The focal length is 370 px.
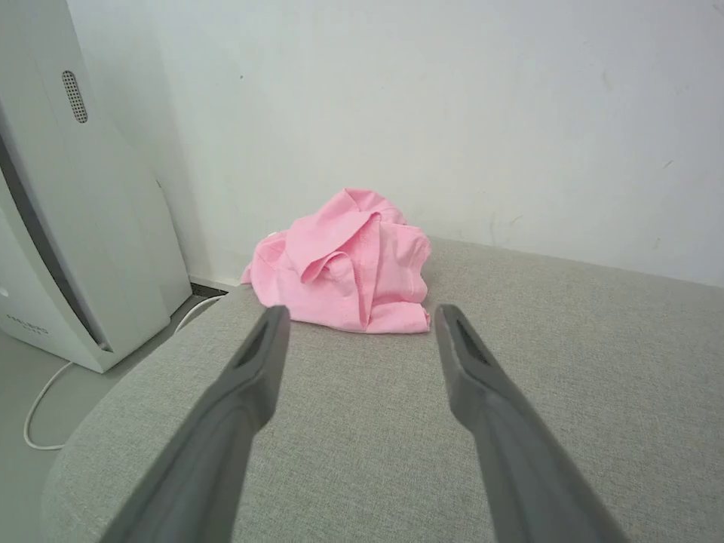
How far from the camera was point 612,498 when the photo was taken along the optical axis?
0.721 ft

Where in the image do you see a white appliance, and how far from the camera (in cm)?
(47, 227), 66.2 cm

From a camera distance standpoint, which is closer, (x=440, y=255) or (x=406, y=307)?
(x=406, y=307)

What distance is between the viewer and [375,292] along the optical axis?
0.353m

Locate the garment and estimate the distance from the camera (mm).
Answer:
(340,264), 343 mm

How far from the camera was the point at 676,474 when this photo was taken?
225mm

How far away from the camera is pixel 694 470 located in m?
0.226

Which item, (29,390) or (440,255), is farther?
(29,390)

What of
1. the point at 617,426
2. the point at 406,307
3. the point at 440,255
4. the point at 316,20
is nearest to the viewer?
the point at 617,426

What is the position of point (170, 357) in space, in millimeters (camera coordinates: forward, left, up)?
(368, 185, -84)

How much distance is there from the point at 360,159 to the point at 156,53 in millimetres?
505

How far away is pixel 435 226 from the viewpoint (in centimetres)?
72.9

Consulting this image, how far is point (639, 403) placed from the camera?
268mm

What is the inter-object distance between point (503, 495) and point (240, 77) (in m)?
0.842

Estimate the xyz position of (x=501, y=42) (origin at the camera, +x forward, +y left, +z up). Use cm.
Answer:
(54.3, -20.9, 34.6)

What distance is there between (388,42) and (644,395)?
60.3 centimetres

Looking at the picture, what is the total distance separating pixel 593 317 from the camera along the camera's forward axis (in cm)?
36.0

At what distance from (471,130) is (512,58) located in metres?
0.121

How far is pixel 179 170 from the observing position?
0.923 m
